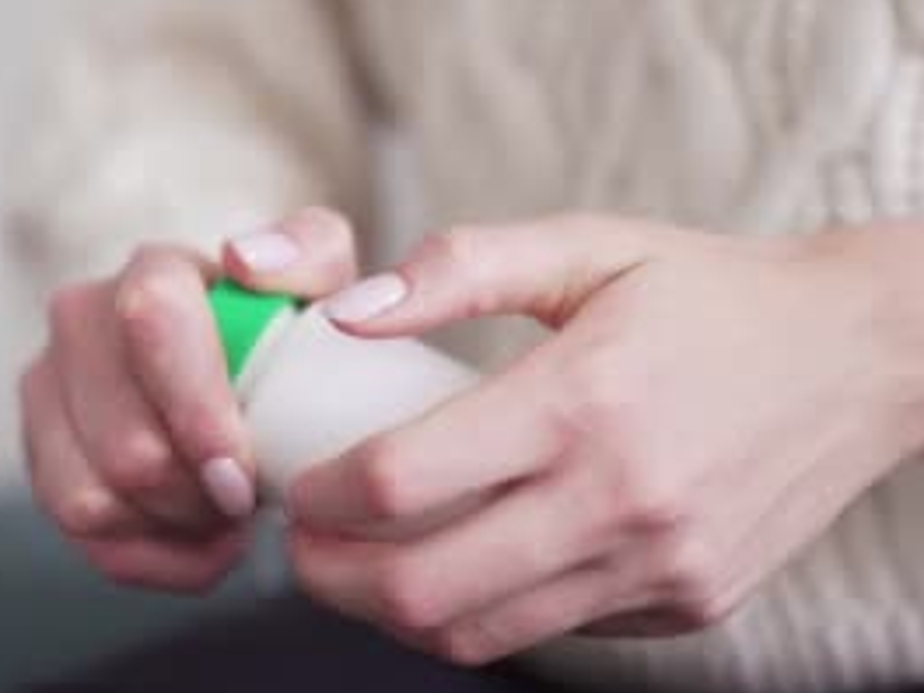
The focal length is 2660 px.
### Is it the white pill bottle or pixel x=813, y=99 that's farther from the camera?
Pixel x=813, y=99.

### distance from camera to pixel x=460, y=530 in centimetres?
59.8cm.

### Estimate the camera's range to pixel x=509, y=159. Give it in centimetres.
85.1cm.

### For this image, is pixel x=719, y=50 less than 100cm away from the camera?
Yes.

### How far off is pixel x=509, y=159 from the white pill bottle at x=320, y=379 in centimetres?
23.5cm.

